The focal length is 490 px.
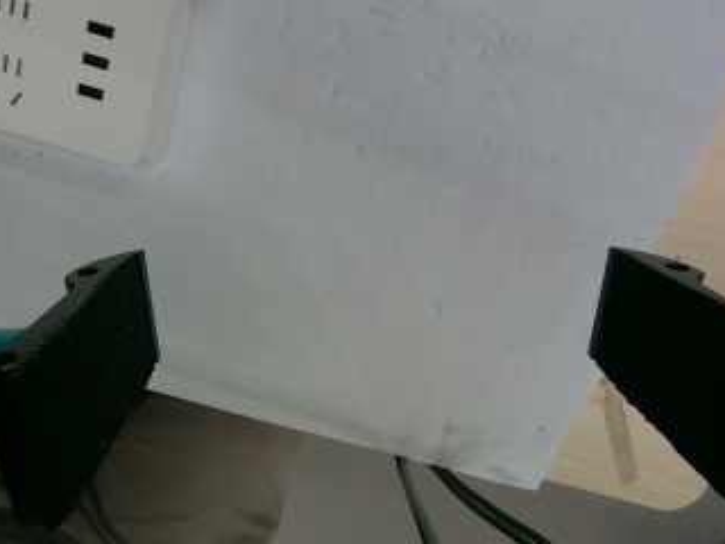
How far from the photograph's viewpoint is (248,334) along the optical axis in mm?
284

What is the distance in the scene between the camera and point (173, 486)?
44.2 cm

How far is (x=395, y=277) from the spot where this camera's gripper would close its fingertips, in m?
0.17

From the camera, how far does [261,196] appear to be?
0.871ft

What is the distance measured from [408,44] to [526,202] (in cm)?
10.4

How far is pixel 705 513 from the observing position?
1.16 metres

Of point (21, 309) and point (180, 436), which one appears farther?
point (180, 436)

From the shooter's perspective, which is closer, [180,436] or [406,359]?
[406,359]

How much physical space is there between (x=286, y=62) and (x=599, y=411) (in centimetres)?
28.4

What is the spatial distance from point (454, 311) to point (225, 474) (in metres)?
0.29

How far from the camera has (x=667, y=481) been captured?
34.0 centimetres

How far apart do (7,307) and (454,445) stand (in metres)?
0.28

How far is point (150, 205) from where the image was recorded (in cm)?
26.3

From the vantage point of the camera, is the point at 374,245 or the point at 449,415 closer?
the point at 374,245

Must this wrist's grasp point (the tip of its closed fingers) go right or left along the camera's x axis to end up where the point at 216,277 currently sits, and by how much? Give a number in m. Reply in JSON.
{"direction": "left", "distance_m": 0.083}

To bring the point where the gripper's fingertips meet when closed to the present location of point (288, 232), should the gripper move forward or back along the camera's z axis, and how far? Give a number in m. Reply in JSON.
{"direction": "forward", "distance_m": 0.158}

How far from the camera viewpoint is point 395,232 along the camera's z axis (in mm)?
274

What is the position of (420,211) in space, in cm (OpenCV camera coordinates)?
(3.1, -3.3, 27.2)

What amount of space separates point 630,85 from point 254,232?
0.691 ft

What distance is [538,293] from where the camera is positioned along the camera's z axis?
0.941 ft

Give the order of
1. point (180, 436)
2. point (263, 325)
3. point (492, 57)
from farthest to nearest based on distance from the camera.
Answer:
point (180, 436) → point (263, 325) → point (492, 57)

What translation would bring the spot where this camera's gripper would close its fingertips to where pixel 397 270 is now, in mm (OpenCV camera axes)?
(19, -7, 167)

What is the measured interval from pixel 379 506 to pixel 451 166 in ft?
3.28

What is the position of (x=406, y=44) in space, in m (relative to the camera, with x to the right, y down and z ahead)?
(0.022, -0.116, 0.251)

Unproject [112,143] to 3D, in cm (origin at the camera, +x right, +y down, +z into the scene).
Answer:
(-12.0, -6.1, 22.6)

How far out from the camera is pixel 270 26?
0.805ft

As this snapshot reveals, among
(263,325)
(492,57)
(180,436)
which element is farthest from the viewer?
(180,436)
